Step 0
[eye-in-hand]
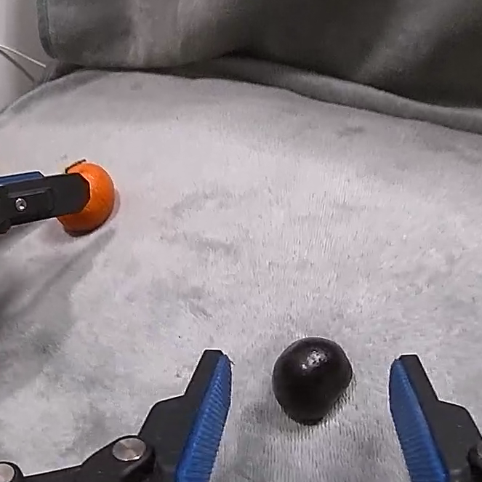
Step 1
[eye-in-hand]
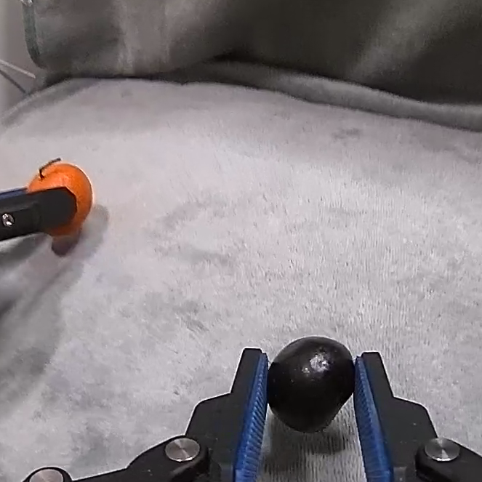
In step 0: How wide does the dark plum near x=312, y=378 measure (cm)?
2.7cm
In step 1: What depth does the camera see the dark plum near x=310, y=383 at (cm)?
11.4cm
